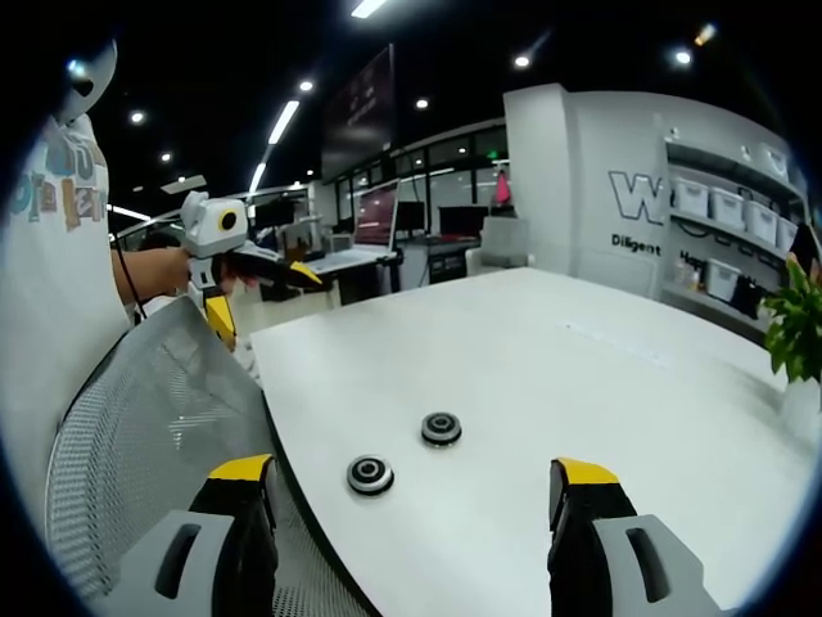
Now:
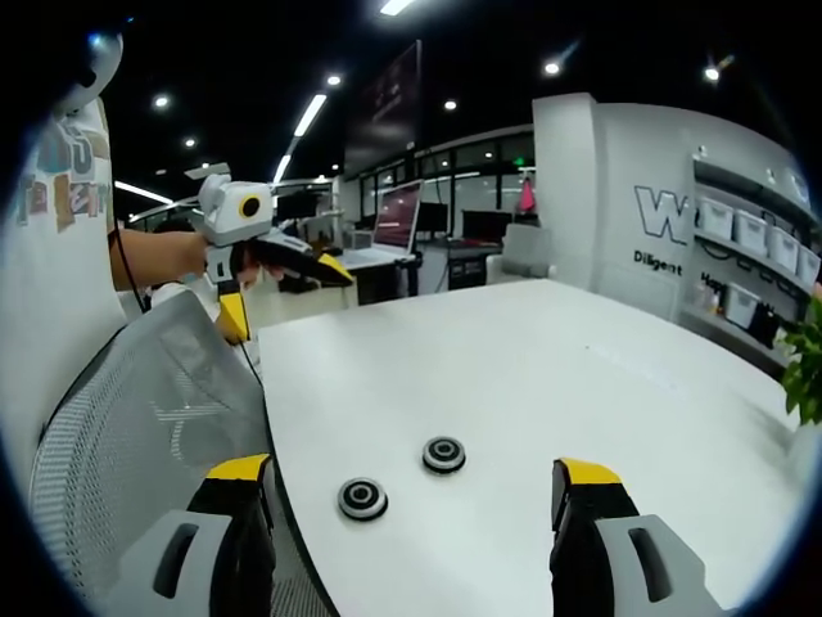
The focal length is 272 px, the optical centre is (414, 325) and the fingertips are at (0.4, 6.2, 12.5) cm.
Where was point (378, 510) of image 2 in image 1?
[384, 483]
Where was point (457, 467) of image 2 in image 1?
[454, 438]
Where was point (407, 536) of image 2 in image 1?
[413, 509]
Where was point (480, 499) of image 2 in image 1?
[478, 471]
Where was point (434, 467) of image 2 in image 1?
[433, 439]
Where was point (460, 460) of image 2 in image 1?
[456, 432]
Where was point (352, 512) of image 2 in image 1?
[360, 486]
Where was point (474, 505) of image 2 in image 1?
[472, 478]
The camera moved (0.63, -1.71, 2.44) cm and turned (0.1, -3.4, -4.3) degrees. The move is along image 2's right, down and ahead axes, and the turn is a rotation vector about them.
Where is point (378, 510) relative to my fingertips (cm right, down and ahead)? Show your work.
Same point in image 1: (384, 483)
Lens distortion: too large to triangulate
Depth ≈ 18.8 cm
Right of the camera ≈ -3.0 cm
Down from the camera ≈ 15.4 cm
Offset = (right, down, depth) − fingertips = (-3.0, 15.4, 18.8) − (0.4, 6.2, 12.5) = (-3.4, 9.2, 6.3) cm
If I closed now, would that point be between the fingertips? no
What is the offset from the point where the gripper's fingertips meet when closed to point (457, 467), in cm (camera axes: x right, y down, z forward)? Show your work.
Same point in image 1: (454, 438)
Lens distortion: too large to triangulate
Depth ≈ 23.9 cm
Right of the camera ≈ 4.3 cm
Down from the camera ≈ 13.9 cm
Offset = (right, down, depth) − fingertips = (4.3, 13.9, 23.9) − (0.4, 6.2, 12.5) = (3.9, 7.7, 11.4) cm
If I closed now, would that point be between the fingertips? no
